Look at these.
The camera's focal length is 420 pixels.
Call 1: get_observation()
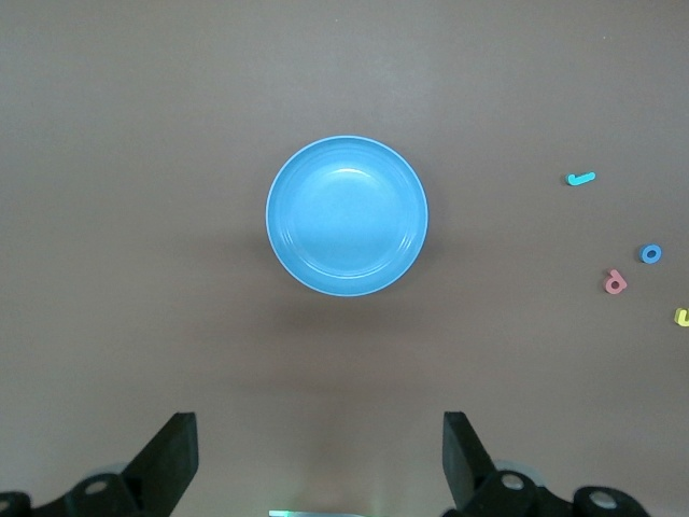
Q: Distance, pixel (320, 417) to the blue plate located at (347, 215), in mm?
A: 299 mm
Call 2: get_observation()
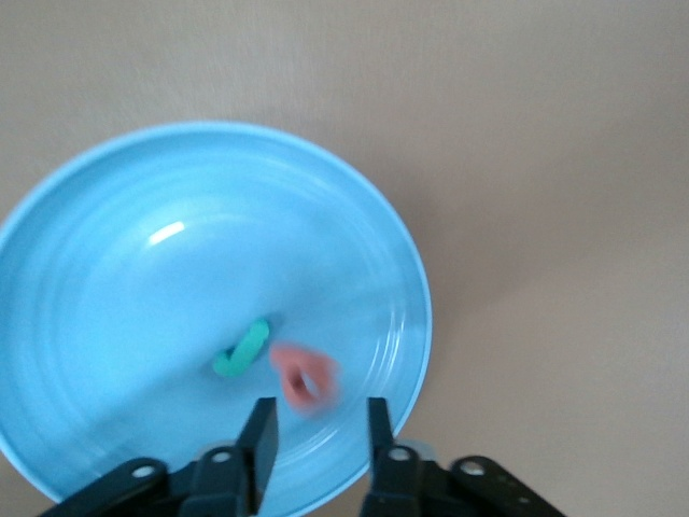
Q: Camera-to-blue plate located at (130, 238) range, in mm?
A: 190 mm
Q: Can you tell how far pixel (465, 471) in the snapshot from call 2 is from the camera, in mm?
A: 107 mm
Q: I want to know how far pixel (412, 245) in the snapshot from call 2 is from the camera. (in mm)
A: 199 mm
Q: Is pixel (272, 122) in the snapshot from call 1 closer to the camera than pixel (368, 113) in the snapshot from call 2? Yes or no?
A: no
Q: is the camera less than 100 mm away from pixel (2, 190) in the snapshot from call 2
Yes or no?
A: no
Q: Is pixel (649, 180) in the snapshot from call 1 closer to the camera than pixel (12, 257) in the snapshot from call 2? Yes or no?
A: no
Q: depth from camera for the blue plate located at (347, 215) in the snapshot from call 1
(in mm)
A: 528 mm
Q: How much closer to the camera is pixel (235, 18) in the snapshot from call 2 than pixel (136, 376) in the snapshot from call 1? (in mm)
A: 405 mm
